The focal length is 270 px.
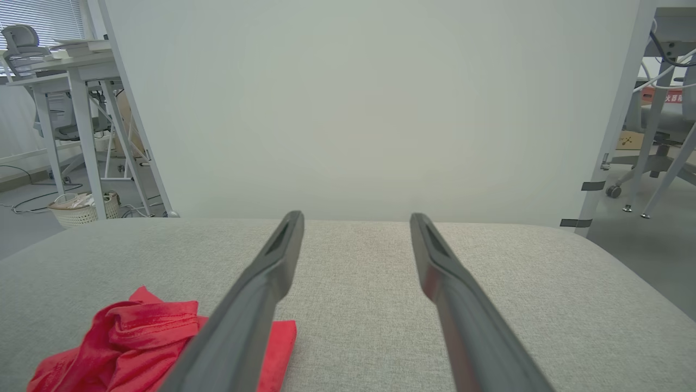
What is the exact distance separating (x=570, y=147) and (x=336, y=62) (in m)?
0.552

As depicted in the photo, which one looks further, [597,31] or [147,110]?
[147,110]

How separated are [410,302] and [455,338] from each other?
0.881ft

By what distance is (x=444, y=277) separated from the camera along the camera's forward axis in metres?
0.076

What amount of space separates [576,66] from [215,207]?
100.4 centimetres

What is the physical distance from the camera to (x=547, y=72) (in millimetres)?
524

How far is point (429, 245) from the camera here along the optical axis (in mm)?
87

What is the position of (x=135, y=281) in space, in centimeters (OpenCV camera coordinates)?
(-30.0, 12.3, 37.2)

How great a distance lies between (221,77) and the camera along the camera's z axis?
2.267ft

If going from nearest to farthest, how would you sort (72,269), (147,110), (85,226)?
1. (72,269)
2. (85,226)
3. (147,110)

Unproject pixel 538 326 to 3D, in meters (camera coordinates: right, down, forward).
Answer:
(0.202, 0.139, 0.274)

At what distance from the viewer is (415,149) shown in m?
0.649

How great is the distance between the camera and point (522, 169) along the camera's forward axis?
60.9cm

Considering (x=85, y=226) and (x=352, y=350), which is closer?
(x=352, y=350)

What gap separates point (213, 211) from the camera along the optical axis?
2.892 ft

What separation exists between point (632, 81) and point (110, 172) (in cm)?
329.6

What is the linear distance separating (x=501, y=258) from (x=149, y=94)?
3.160ft

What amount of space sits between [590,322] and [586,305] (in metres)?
0.029

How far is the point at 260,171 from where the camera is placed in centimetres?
77.7

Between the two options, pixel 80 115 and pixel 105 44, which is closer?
pixel 105 44

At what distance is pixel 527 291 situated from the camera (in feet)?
1.066

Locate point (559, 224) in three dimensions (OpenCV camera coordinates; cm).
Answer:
(52.1, 7.2, 63.8)

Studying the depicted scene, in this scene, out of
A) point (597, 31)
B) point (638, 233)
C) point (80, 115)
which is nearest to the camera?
point (597, 31)
